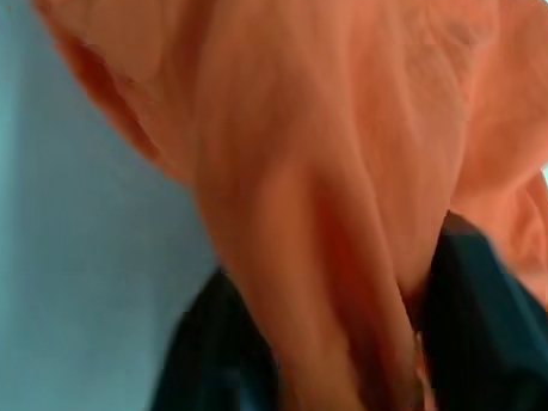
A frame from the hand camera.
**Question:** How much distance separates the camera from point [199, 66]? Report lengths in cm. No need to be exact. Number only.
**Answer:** 6

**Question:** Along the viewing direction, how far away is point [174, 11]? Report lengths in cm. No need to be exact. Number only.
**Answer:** 7

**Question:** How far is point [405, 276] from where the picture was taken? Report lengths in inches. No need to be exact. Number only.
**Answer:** 3

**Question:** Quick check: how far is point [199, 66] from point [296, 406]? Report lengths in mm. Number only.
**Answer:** 48

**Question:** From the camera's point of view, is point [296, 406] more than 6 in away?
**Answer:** No.

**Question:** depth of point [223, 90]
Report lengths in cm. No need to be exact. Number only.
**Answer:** 6

